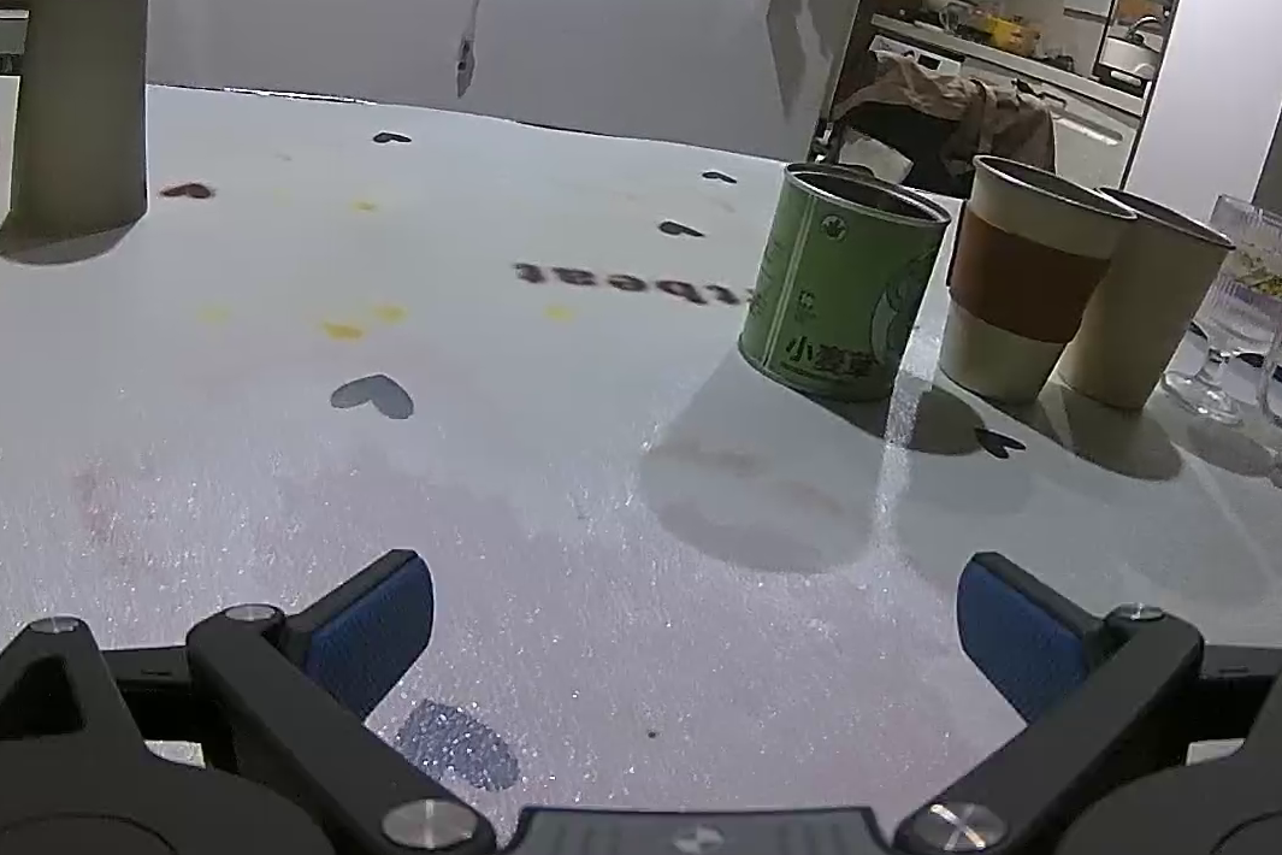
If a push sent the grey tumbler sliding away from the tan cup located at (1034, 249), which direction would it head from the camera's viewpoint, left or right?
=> Left.
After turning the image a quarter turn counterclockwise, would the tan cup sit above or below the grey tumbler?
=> Above.
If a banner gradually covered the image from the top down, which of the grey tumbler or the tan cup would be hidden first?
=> The grey tumbler.
